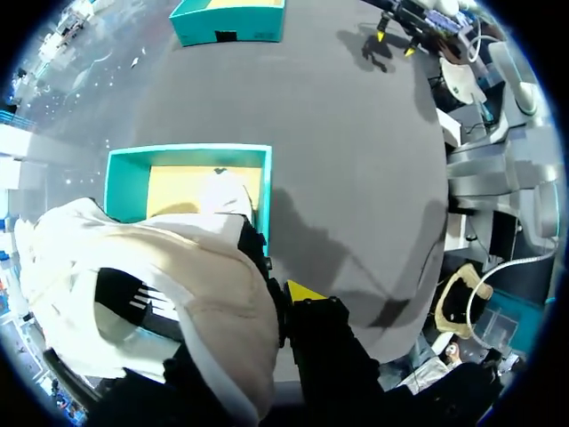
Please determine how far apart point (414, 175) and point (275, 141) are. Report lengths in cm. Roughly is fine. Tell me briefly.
My estimate is 41 centimeters.
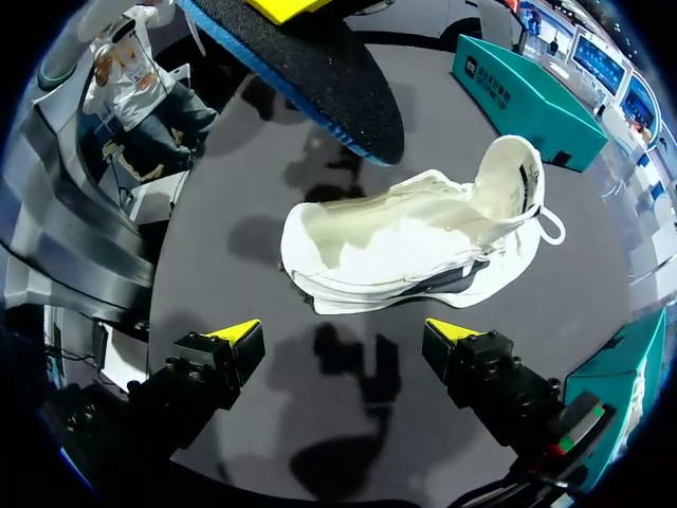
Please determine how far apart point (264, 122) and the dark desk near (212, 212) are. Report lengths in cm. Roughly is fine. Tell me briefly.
My estimate is 21 centimeters.
